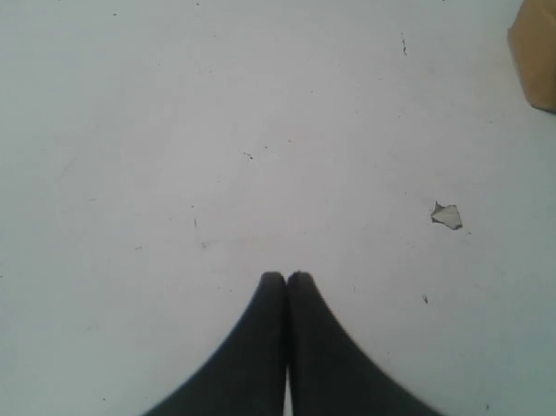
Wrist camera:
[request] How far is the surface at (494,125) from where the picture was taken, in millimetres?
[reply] Approximately 368 millimetres.
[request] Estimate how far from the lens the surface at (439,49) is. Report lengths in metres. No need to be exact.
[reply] Approximately 0.43 metres.
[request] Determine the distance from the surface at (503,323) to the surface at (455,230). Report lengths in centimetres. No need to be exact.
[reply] Approximately 6 centimetres.
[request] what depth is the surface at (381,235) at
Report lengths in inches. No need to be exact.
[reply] Approximately 11 inches.
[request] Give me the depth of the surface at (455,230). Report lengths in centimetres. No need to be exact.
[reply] Approximately 29 centimetres.
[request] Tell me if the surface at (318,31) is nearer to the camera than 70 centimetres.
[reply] Yes.
